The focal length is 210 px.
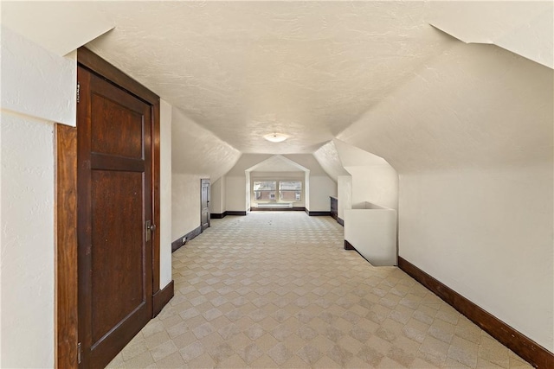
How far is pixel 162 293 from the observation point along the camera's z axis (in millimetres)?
2182

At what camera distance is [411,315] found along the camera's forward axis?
2094 mm

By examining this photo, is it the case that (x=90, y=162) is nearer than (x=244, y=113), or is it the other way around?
(x=90, y=162)

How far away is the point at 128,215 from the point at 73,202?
0.53m

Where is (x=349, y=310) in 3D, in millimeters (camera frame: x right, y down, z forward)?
(740, 1293, 2189)

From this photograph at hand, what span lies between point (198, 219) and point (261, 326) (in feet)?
13.0

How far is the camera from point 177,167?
13.6 feet

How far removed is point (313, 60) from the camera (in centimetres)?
144

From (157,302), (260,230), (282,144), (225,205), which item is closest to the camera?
(157,302)

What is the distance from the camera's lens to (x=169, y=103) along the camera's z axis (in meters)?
2.30

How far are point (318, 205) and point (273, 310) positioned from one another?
20.5 feet

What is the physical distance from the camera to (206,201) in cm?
603

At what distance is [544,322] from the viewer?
4.86 feet

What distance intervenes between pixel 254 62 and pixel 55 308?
74.5 inches

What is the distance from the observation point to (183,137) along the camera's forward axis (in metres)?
3.29

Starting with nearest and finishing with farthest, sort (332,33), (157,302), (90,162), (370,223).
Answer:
(332,33)
(90,162)
(157,302)
(370,223)

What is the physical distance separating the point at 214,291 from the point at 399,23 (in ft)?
9.61

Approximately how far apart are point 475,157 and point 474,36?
131 cm

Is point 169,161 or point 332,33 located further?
point 169,161

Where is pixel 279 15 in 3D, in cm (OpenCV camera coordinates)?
(1, -83, 104)

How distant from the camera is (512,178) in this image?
1.71 meters

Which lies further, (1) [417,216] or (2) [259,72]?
(1) [417,216]

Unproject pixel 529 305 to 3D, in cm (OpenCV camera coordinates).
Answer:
(186, 90, 158)
